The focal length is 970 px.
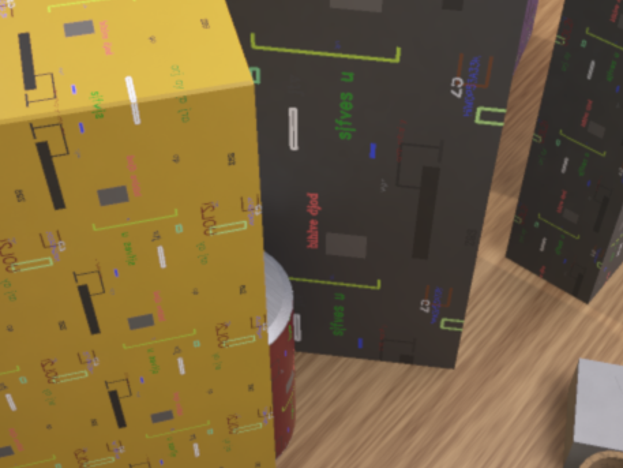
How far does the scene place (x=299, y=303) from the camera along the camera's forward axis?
1.697ft

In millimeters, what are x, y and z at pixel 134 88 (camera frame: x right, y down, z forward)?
(-43, -36, 242)

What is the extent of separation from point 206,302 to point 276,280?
0.471ft

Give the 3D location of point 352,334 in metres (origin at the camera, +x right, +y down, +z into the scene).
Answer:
(0.022, 0.055, 0.531)

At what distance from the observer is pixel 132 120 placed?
24.3 cm

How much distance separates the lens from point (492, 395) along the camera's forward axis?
0.531 m

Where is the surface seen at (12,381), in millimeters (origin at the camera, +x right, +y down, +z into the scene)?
(-93, 46, 305)

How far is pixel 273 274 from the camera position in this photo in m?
0.446

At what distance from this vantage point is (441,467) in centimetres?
50.1

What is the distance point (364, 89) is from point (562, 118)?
14.6 cm

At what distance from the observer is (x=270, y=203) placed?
46.4 cm

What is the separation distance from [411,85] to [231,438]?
0.522 ft

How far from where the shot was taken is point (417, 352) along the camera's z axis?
1.754 ft

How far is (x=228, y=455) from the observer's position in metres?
0.371

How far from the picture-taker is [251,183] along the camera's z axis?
269 mm
